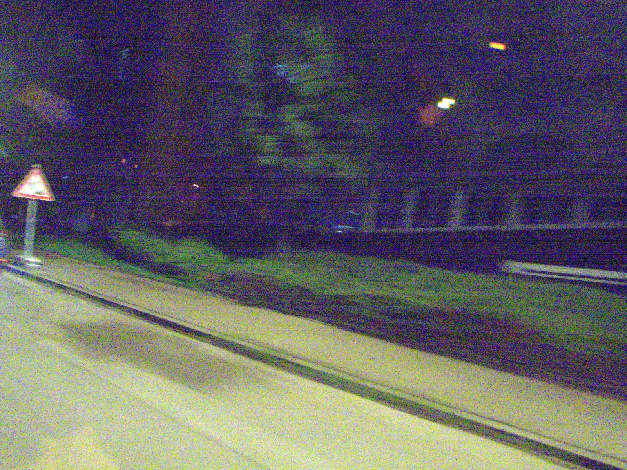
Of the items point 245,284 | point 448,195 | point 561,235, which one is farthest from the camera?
point 448,195

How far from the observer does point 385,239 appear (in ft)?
71.1

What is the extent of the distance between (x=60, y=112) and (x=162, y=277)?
10.4 m

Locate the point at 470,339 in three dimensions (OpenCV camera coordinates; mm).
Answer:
(2809, 1808, 6984)

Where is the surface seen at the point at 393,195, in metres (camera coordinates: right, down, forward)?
(4.44, -2.10, 21.73)

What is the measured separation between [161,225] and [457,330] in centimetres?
1157

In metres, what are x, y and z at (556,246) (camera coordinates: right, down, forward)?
(10.46, 0.50, 17.04)

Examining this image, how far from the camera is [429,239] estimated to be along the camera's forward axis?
20274 millimetres

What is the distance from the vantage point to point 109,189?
3359cm

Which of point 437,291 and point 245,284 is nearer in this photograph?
point 437,291

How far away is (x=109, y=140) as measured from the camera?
1817 centimetres

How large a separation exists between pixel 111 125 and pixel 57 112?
238 centimetres

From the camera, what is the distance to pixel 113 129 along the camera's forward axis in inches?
712

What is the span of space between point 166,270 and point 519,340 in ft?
28.5

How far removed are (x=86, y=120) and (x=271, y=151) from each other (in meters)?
12.1

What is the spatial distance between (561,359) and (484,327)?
1.31 metres

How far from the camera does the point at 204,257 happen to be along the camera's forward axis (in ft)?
35.0

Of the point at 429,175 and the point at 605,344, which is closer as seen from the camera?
the point at 605,344

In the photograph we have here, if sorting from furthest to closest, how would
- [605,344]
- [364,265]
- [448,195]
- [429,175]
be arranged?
[448,195] > [429,175] > [364,265] > [605,344]

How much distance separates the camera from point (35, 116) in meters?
14.8

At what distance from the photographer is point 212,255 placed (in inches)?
427

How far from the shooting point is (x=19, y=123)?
50.6 feet

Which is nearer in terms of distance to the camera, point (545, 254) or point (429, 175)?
point (545, 254)
